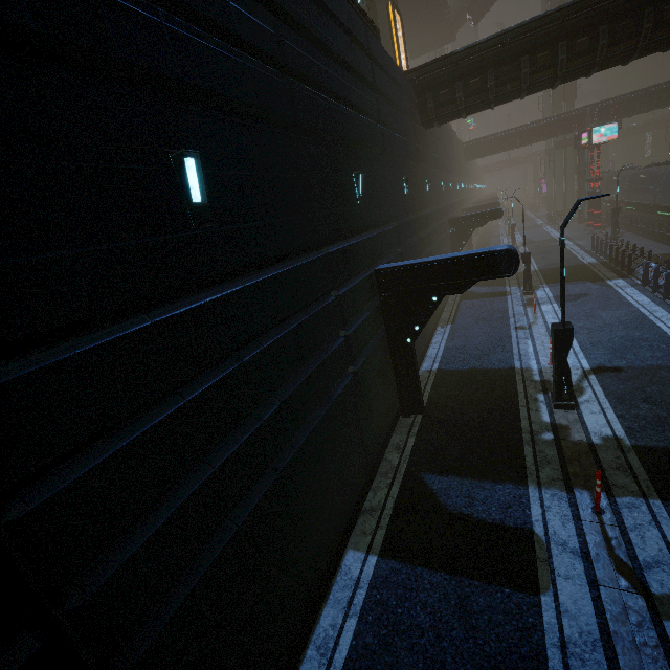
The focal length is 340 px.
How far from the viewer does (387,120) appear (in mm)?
11852

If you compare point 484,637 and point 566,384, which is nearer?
point 484,637

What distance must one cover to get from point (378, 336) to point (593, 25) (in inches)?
608

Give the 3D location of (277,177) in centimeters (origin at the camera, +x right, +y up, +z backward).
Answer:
(-102, 281, -598)

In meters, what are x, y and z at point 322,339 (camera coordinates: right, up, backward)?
(-0.24, -0.09, -6.64)

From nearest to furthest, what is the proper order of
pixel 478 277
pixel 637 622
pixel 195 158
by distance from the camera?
1. pixel 195 158
2. pixel 637 622
3. pixel 478 277

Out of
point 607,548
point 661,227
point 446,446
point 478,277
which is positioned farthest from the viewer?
point 661,227

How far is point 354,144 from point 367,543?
387 inches

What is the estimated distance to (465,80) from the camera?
15.6 metres

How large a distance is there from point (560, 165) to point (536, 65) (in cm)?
4067

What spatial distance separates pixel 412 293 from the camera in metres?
9.31

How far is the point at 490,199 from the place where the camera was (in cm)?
4859

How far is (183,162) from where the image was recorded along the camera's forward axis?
13.0ft

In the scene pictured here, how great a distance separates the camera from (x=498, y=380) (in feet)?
38.8

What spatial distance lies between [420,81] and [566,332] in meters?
15.1

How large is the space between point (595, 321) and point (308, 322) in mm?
14366

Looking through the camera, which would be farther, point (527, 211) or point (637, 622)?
point (527, 211)

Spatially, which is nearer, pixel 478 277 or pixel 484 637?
pixel 484 637

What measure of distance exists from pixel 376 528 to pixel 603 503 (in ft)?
15.1

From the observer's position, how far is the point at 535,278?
22562 mm

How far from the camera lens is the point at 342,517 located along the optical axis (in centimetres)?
737

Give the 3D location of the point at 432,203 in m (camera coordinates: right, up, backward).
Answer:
(5.98, 8.03, -20.47)

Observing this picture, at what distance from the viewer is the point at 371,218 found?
10266mm
